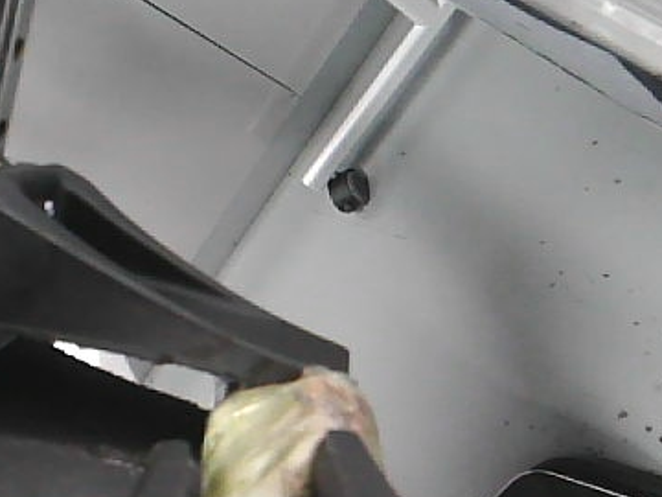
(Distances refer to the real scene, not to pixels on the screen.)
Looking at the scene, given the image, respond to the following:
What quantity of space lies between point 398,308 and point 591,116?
13.74 inches

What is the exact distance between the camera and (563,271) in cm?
112.7

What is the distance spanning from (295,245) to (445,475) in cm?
42.8

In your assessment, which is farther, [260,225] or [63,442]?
[260,225]

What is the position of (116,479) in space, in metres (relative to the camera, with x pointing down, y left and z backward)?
(0.040, 0.037, -0.152)

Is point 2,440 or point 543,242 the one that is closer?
point 2,440

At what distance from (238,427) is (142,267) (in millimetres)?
68

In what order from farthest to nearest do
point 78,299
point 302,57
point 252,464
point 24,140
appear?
point 302,57, point 24,140, point 78,299, point 252,464

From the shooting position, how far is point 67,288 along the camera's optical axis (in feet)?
0.47

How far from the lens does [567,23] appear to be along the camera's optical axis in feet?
0.80

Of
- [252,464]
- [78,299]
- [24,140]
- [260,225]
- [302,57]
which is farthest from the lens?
[260,225]

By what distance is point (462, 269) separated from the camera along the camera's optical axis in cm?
121.3

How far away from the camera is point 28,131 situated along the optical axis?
1.09m

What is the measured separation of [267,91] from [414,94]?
0.22 meters

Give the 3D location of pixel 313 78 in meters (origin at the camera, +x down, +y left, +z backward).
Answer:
(-0.244, 0.026, -1.299)

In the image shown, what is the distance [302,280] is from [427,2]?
0.44 meters

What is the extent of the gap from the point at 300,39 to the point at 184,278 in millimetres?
1108

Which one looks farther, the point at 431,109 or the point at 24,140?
the point at 431,109

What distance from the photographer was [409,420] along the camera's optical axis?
1.20 metres

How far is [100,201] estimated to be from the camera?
7.02 inches

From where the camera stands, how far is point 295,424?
4.37 inches

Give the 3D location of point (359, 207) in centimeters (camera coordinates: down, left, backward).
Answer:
(-6.0, -4.1, -131.8)

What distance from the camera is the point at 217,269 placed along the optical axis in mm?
1430
